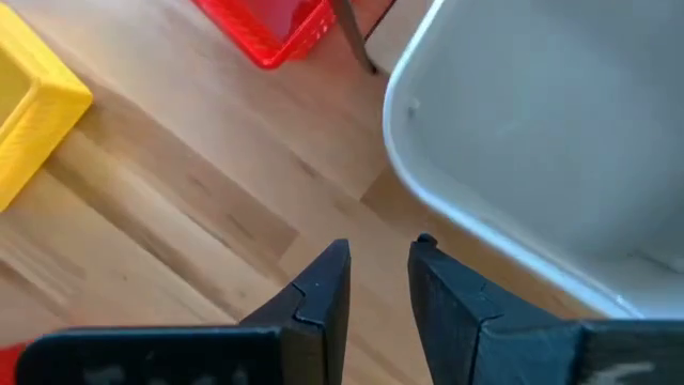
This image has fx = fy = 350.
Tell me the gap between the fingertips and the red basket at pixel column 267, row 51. 13.1 cm
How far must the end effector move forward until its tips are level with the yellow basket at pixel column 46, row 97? 12.6 cm
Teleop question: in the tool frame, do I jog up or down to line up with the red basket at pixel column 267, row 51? Up
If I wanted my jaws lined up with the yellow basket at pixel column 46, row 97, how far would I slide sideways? Left: 19.9 cm
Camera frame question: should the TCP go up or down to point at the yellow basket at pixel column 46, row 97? Up
